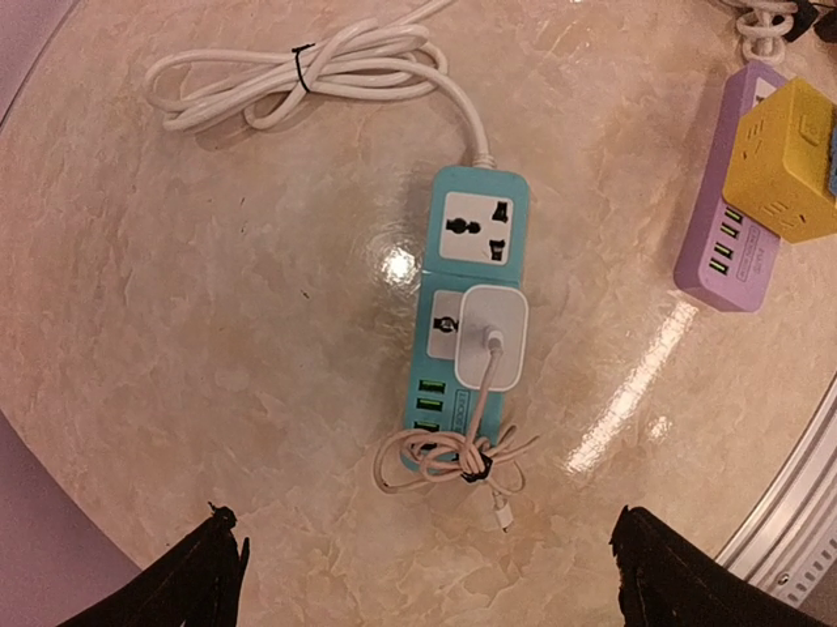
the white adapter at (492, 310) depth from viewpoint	183 mm
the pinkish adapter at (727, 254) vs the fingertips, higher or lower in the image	Higher
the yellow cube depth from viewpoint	161 mm
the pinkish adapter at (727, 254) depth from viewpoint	211 mm
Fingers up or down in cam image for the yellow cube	Up
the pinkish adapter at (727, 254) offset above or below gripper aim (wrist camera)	Up by 24 mm
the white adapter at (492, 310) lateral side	Right
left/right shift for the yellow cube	Right by 164 mm
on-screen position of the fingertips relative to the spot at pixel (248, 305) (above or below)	Below
